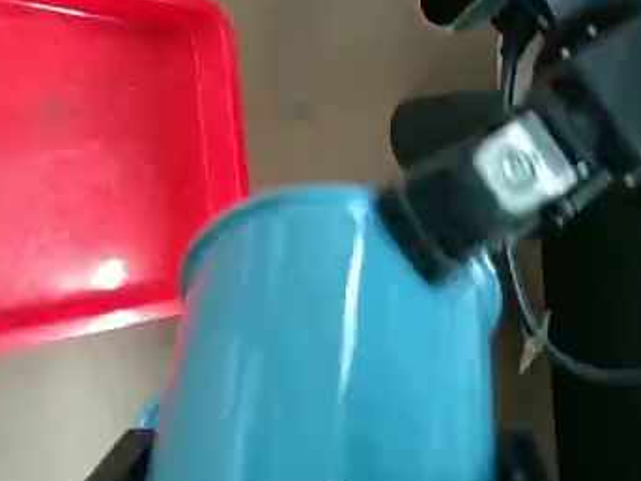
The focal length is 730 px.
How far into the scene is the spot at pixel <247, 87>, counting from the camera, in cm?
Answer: 69.0 cm
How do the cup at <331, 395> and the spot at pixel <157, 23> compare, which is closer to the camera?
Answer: the cup at <331, 395>
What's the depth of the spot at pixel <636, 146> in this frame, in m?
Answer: 0.170 m
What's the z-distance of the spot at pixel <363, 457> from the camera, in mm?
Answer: 115 mm
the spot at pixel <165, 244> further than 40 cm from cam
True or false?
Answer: true
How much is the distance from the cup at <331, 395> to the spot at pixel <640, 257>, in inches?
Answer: 41.2 in
